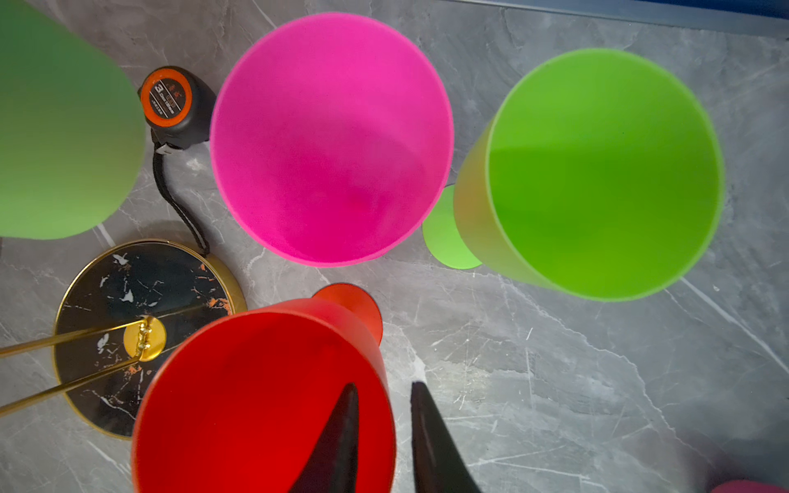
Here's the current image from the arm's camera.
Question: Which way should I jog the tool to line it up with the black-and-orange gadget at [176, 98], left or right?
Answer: Left, as far as I can tell.

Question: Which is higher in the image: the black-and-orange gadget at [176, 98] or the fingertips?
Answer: In the image, the black-and-orange gadget at [176, 98] appears higher than the fingertips.

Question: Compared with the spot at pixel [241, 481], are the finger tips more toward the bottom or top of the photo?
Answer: The finger tips are nearer the top of the photo than the spot at pixel [241, 481].

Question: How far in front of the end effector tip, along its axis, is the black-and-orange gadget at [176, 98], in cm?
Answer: Approx. 18.8 centimetres.

